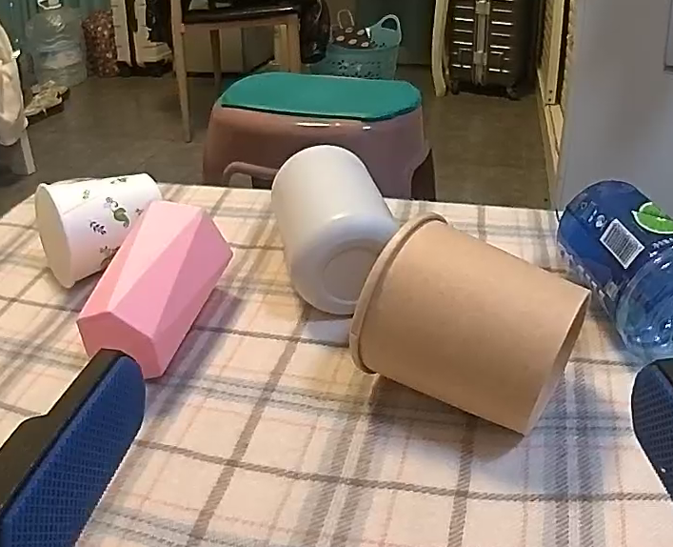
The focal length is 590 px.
**Question:** In this picture, how far from the camera is point (364, 495)?
**Answer:** Point (364, 495) sits about 0.245 metres away.

**Question:** Where along the depth axis is point (484, 93), counting from the camera?
**Answer:** Somewhere near 2.316 metres.

**Question:** Give me the range from the camera to point (97, 477).
**Answer:** Close to 0.094 metres.

**Question:** Could you estimate how far point (116, 313) is from the camera?
**Answer:** Somewhere near 0.279 metres.

**Question:** What's the camera depth reading for point (144, 502)?
**Answer:** Close to 0.242 metres.

**Question:** How far off is point (364, 495) from point (379, 50)?
**Answer:** Roughly 1.879 metres.

**Question:** What distance separates point (545, 44) from the camera?
**Answer:** Its depth is about 2.059 metres.

